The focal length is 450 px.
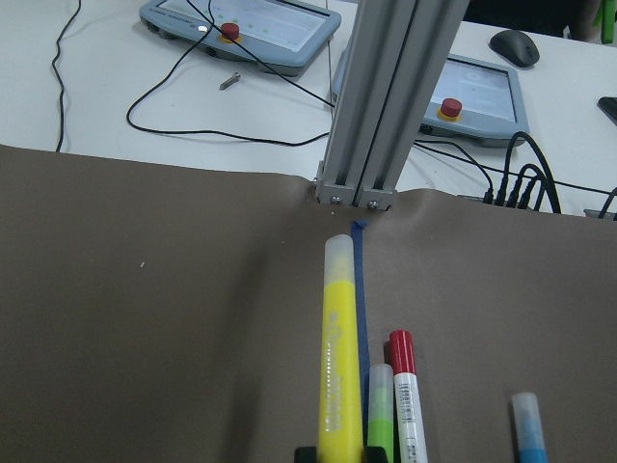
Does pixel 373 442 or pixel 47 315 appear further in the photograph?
pixel 47 315

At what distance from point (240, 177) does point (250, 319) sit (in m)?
0.144

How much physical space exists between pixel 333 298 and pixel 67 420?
0.161 metres

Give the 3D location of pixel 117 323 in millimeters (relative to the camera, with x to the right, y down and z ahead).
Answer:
(-121, 57, 282)

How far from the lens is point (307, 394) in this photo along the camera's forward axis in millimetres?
269

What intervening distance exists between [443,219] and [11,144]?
505 mm

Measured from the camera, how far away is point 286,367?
0.279 m

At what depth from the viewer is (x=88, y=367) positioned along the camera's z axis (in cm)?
26.0

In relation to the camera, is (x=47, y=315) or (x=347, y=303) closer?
(x=347, y=303)

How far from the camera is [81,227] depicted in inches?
12.97

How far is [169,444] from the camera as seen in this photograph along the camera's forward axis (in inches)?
9.40

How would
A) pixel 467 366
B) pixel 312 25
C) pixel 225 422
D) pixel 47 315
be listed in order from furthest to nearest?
pixel 312 25 > pixel 467 366 > pixel 47 315 > pixel 225 422

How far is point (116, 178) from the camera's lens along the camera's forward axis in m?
0.369

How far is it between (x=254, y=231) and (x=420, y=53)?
0.572 feet

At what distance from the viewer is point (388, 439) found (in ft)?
0.831

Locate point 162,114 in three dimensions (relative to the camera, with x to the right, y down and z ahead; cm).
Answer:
(-20.2, -16.4, 61.8)

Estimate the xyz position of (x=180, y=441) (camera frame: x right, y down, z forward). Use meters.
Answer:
(-0.069, 0.112, 0.241)

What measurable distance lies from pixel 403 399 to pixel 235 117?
1.592 ft

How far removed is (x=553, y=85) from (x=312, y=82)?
1.627 feet

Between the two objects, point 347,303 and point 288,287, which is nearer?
point 347,303

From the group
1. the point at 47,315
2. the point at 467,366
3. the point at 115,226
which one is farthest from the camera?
the point at 115,226

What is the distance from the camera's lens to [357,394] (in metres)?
0.170

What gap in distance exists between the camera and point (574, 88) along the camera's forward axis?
0.879 metres
